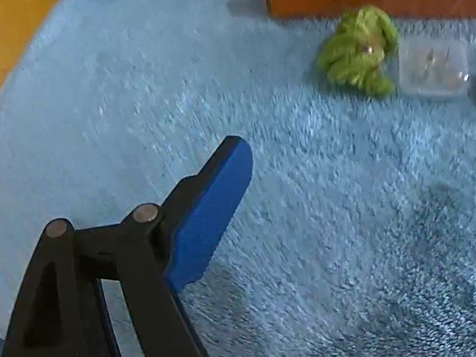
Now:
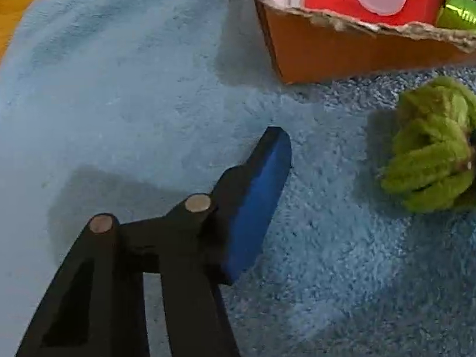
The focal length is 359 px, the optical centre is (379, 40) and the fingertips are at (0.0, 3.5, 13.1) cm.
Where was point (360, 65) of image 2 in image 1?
out of view
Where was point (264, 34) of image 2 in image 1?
out of view
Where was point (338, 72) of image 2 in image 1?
[306, 7]
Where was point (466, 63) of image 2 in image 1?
[397, 12]
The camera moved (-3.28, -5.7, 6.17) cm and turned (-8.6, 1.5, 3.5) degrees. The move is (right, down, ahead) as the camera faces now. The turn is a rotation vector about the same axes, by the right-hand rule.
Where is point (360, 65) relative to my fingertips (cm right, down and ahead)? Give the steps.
In image 1: out of view, so can't triangulate
Depth by eye ≈ 12.3 cm
Right of the camera = (x - centre x) * depth / focal length = (360 - 379) * 12.3 / 359 = -0.7 cm
Down from the camera = (y - centre y) * depth / focal length = (65 - 40) * 12.3 / 359 = 0.9 cm
Offset = (right, down, depth) - fingertips = (-0.7, 0.9, 12.3) - (0.0, 3.5, 13.1) = (-0.7, -2.6, -0.8) cm
Between the fingers? no
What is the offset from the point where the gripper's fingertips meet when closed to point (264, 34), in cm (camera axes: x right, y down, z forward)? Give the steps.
In image 1: out of view, so can't triangulate
Depth by eye ≈ 11.1 cm
Right of the camera = (x - centre x) * depth / focal length = (264 - 379) * 11.1 / 359 = -3.6 cm
Down from the camera = (y - centre y) * depth / focal length = (34 - 40) * 11.1 / 359 = -0.2 cm
Offset = (right, down, depth) - fingertips = (-3.6, -0.2, 11.1) - (0.0, 3.5, 13.1) = (-3.6, -3.7, -2.0) cm
Between the fingers? no
